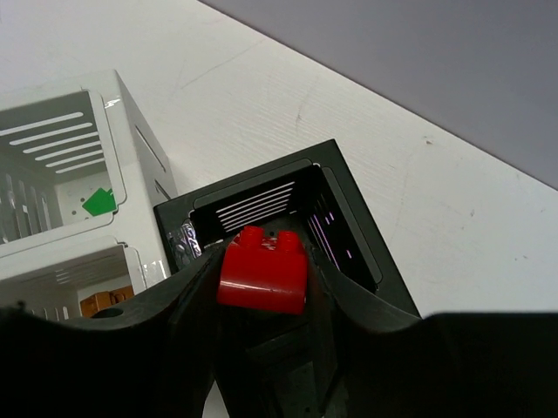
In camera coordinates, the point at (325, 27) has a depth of 0.313 meters.
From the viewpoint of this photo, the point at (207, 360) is 0.107 meters away.
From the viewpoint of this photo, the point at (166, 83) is 0.338 meters away.
